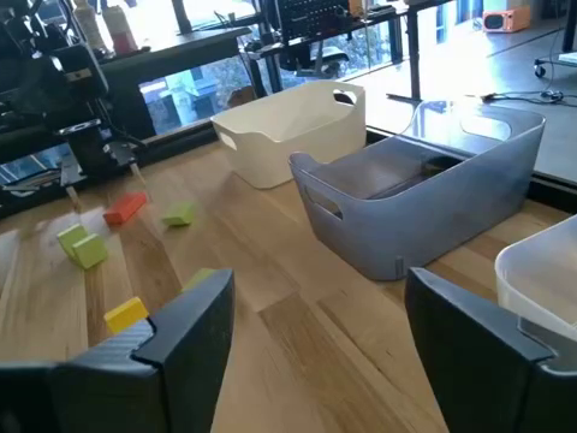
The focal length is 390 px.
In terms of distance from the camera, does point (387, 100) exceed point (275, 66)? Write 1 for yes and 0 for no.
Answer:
1
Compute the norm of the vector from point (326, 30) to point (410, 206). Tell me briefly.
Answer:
Close to 2.44 m.
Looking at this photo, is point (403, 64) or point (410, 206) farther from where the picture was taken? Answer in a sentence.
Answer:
The farther one is point (403, 64).
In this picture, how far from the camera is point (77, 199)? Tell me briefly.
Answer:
About 0.62 m from the camera.
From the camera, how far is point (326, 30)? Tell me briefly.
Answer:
Roughly 2.43 m.
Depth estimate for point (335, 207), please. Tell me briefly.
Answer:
Around 0.36 m.
